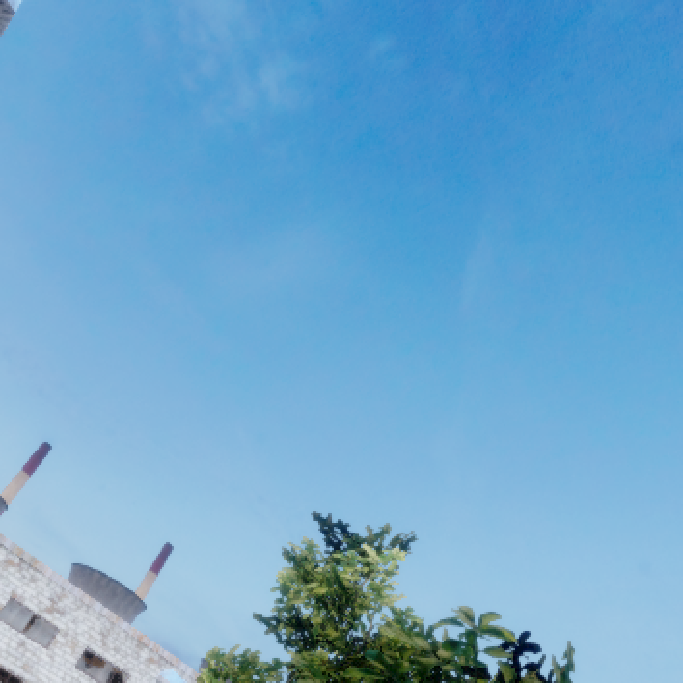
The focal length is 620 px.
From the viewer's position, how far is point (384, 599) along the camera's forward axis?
8290 millimetres

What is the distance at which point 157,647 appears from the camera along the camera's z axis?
94.6 ft

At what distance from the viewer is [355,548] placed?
8.37 meters

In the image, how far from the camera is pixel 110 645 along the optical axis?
2735 centimetres

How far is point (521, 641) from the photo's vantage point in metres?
5.37

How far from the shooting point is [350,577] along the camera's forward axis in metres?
8.05

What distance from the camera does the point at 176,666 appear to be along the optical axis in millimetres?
29322

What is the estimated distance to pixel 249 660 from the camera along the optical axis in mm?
6950
